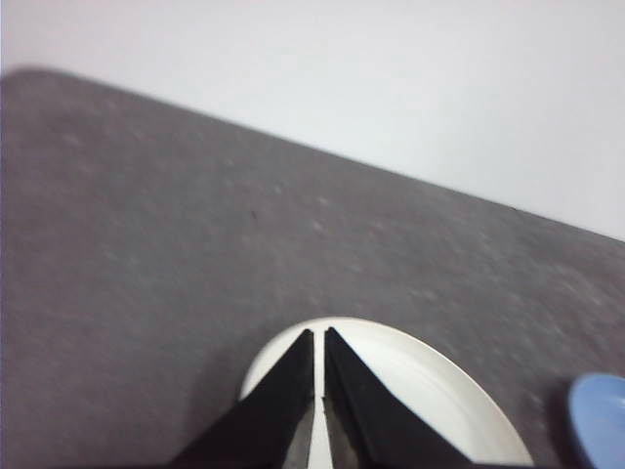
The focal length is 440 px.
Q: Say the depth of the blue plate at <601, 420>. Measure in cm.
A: Approximately 38.8 cm
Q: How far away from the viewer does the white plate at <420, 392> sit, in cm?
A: Approximately 35.1 cm
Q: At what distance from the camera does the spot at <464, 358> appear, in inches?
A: Approximately 16.3 in
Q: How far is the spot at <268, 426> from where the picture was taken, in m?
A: Approximately 0.076 m
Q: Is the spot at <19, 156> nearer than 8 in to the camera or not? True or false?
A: False
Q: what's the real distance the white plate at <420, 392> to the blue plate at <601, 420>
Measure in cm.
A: Approximately 17.5 cm
